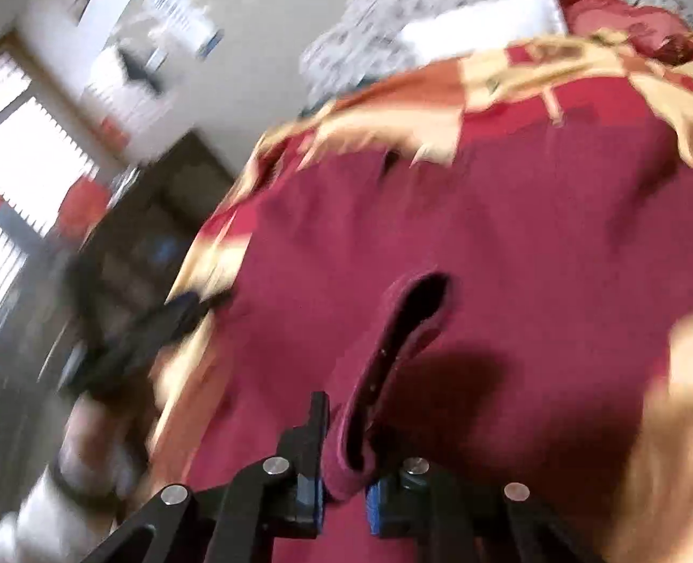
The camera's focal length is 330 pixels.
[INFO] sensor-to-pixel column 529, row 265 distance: 184 millimeters
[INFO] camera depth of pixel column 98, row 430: 197 millimeters
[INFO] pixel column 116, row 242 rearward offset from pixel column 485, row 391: 1139 millimeters
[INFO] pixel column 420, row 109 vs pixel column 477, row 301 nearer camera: Pixel column 477, row 301
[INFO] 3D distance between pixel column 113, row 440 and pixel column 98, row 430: 18 millimeters
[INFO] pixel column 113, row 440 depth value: 207 millimeters
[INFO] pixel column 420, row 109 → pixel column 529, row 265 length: 354 millimeters
